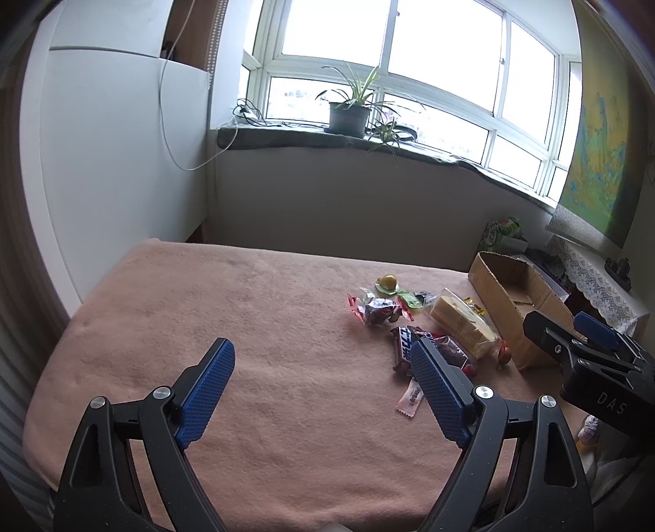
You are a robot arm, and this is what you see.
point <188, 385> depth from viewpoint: 0.073 m
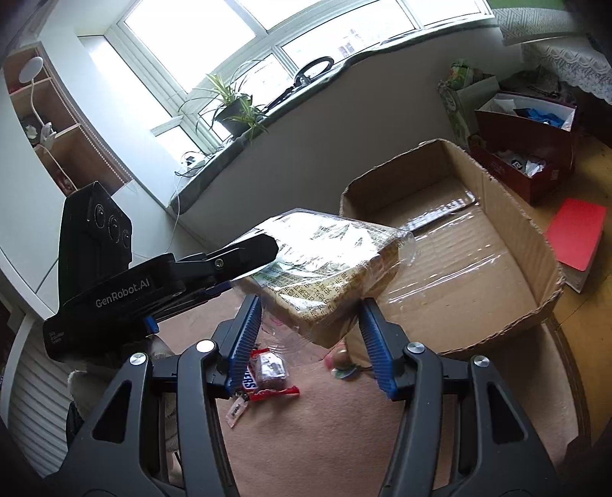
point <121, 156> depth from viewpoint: 0.697 m
